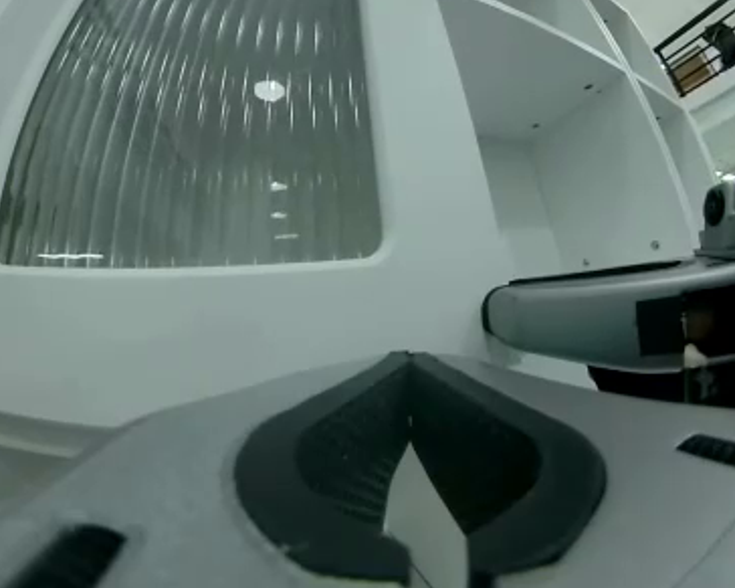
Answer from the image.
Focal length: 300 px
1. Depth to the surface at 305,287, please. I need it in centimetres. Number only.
13.1
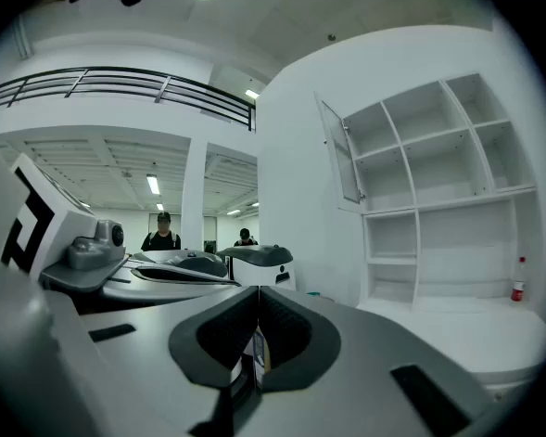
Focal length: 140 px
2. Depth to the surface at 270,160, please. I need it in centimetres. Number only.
177.1
